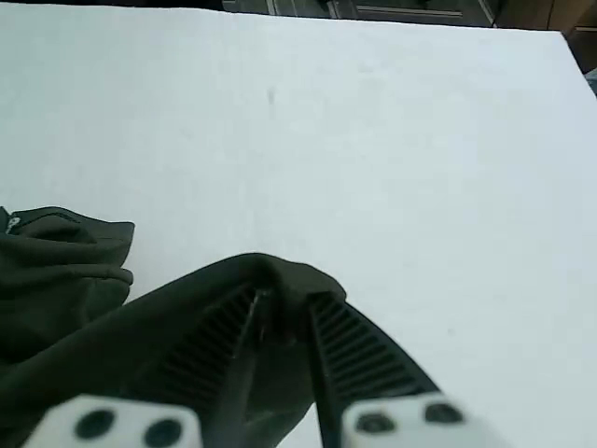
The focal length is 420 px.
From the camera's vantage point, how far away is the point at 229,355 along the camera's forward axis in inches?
3.75

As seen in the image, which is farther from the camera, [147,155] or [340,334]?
[147,155]

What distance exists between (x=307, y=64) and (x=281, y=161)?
109 mm

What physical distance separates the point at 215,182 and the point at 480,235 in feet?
0.675

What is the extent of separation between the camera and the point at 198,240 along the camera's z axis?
28.2 cm

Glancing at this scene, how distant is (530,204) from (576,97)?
16.0 centimetres

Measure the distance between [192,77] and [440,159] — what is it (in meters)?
0.216

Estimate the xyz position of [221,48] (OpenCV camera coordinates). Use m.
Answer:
(-0.074, -0.153, 0.366)

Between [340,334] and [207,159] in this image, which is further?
[207,159]

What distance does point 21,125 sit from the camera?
11.62 inches

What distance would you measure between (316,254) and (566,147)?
0.884 feet

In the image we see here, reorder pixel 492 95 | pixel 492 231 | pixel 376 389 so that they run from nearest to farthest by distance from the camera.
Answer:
pixel 376 389 → pixel 492 231 → pixel 492 95

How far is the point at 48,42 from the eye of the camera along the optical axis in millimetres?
333

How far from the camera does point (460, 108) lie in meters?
0.388

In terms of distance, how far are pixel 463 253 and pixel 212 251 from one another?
0.604ft

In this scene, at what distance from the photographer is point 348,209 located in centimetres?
31.5

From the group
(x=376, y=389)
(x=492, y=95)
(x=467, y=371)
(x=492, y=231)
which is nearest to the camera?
(x=376, y=389)

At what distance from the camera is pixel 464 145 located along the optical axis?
0.368 metres

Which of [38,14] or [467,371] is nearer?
[467,371]

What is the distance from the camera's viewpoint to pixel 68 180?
284 mm

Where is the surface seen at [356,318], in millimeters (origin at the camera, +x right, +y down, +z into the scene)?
(13, 25, 110)

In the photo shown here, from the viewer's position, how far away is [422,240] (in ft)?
1.035

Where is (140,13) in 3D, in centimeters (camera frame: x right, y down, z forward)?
(-14.5, -18.3, 36.7)
